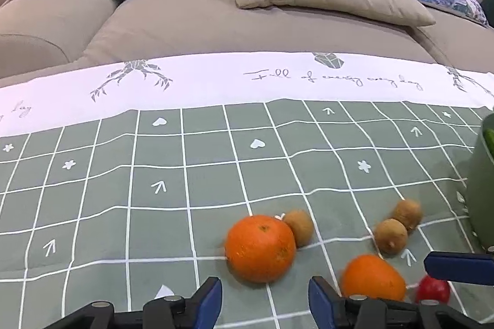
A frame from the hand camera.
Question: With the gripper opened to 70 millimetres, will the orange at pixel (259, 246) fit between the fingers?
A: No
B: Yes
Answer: B

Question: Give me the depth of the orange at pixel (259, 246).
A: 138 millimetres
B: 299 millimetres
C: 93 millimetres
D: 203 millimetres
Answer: D

